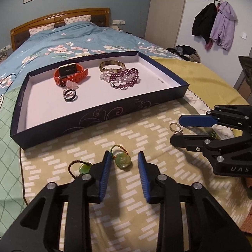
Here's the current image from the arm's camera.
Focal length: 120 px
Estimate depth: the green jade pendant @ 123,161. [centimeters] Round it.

Estimated at 12 centimeters.

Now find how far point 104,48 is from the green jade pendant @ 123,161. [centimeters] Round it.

Looks like 80 centimeters.

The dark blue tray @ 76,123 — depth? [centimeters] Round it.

Depth: 13 centimeters.

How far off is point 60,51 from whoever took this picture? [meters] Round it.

It's 0.46 meters away.

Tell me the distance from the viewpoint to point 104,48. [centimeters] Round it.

Its depth is about 68 centimeters.

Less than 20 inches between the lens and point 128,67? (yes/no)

Yes

